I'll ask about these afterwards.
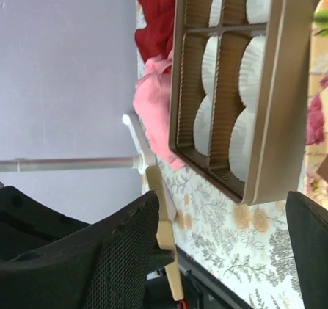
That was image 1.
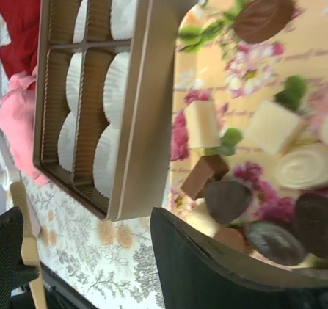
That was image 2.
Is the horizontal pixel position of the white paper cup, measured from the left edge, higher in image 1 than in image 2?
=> Yes.
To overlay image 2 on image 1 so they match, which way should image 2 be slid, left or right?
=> Right.
